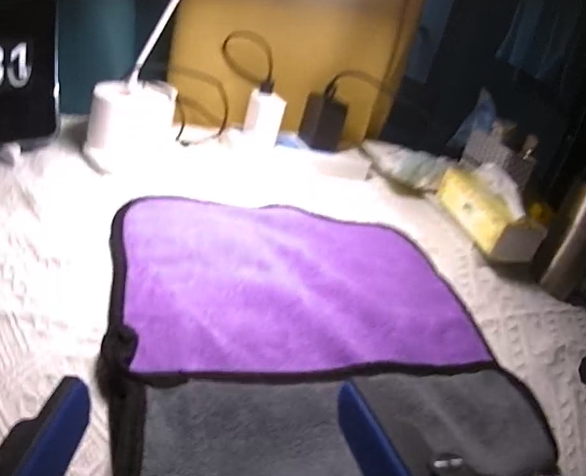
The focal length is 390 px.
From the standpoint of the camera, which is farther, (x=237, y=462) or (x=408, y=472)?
(x=237, y=462)

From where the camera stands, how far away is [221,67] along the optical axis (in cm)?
45.4

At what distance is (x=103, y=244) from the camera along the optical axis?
0.264 m

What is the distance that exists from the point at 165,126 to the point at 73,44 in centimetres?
15.7

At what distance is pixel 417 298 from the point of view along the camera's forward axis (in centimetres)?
33.2

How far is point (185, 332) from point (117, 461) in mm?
99

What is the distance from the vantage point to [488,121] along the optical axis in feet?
1.859

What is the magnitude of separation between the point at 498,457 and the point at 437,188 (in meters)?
0.389

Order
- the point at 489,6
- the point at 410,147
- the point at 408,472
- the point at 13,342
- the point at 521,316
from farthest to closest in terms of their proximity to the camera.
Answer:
the point at 489,6, the point at 410,147, the point at 521,316, the point at 13,342, the point at 408,472

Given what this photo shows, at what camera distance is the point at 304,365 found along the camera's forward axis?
0.229m

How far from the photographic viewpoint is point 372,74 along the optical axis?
0.495 m

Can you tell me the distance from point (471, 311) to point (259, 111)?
11.97 inches

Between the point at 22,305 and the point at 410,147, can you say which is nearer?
the point at 22,305

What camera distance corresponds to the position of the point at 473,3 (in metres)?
1.839

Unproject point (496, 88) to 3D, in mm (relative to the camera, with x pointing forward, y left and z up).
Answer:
(1848, -1160, 835)

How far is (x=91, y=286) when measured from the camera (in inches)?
8.93

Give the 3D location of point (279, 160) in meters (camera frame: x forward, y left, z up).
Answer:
(0.465, 0.015, 0.093)

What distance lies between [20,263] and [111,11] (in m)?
0.316

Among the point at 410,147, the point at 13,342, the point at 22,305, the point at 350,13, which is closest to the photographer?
the point at 13,342

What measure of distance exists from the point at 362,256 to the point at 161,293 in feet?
0.626

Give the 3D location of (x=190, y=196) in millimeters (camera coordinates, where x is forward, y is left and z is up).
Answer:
(356, 94, 40)

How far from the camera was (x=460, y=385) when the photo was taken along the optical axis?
0.827ft

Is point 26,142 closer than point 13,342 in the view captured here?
No
